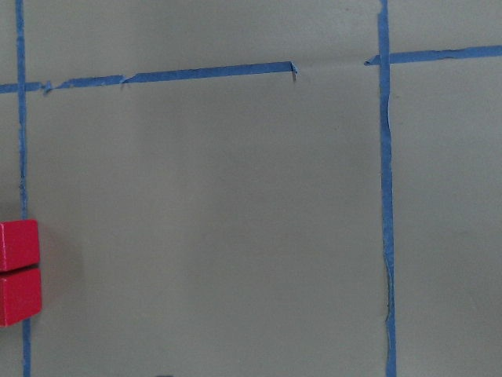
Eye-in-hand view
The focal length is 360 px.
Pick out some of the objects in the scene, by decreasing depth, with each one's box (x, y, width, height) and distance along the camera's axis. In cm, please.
red block: [0, 220, 39, 53]; 38.6 cm
red block: [0, 267, 42, 60]; 38.1 cm
blue tape strip: [0, 61, 298, 32]; 37.0 cm
blue tape strip: [378, 0, 19, 377]; 35.5 cm
blue tape strip: [365, 46, 137, 19]; 34.4 cm

